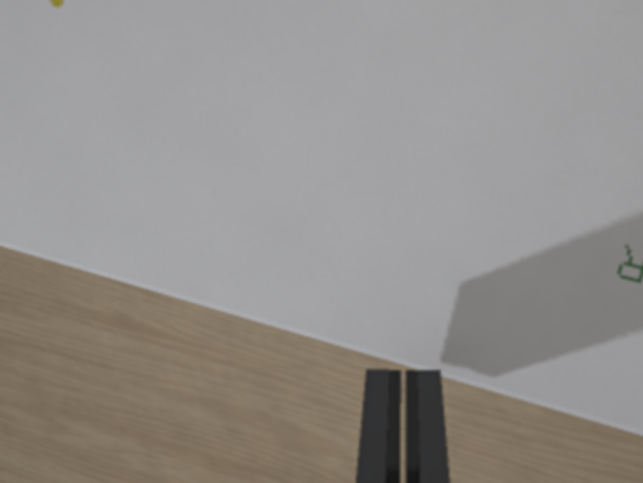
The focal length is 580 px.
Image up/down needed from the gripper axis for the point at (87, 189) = up
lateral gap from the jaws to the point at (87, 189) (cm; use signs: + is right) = -6.2
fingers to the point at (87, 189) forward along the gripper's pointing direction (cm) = 2.9
